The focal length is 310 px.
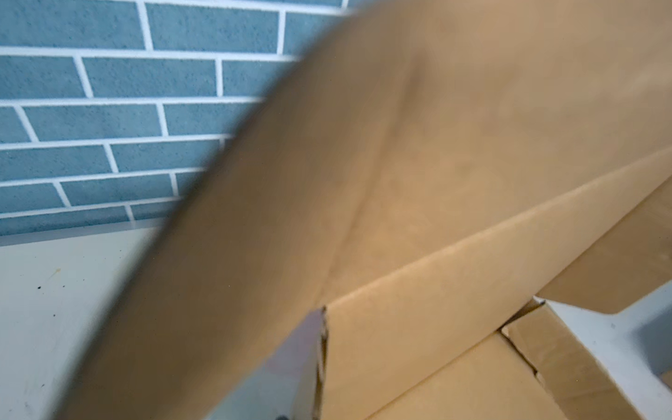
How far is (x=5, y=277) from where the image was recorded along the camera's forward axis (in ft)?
0.907

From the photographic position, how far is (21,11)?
0.777 ft

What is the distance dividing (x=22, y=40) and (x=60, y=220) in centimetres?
19.6

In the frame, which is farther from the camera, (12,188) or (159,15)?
(12,188)

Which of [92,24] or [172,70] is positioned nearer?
[92,24]

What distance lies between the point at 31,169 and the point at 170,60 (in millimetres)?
190

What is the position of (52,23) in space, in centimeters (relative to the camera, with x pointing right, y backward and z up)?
(-23.7, -25.0, 14.6)

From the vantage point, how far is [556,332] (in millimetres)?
309

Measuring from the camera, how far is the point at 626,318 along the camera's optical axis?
1.429 feet

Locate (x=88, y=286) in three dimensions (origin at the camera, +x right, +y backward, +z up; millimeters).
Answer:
(-260, -290, -75)

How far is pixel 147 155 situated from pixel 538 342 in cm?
44.8

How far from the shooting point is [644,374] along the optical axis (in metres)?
0.378

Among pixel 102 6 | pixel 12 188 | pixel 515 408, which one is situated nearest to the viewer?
pixel 102 6

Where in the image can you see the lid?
[439, 112]

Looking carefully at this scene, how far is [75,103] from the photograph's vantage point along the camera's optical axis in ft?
0.943

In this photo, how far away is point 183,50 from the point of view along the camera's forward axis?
0.303 m

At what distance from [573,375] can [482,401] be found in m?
0.085

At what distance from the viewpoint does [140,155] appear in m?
0.345
